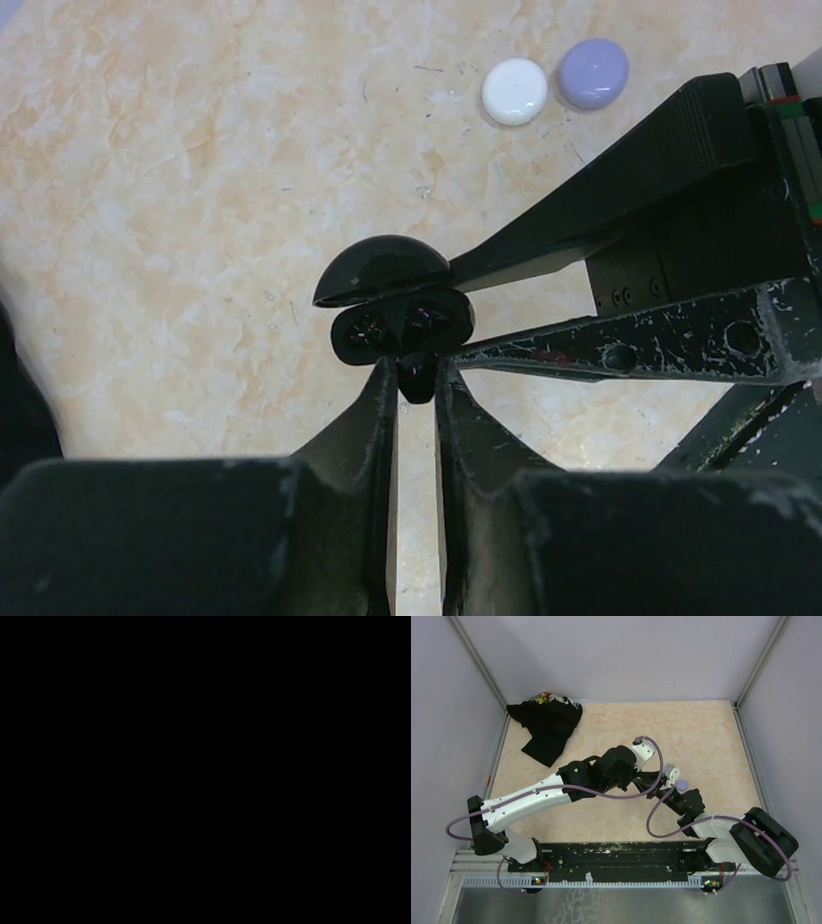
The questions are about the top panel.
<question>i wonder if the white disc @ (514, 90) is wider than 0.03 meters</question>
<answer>yes</answer>
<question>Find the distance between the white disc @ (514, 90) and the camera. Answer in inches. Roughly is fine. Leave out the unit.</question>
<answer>15</answer>
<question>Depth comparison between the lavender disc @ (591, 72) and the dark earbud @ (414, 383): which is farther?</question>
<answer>lavender disc</answer>
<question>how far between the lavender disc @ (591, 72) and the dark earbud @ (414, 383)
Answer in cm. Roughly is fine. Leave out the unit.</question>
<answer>31</answer>
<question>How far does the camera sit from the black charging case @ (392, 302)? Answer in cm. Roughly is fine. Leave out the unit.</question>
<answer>16</answer>
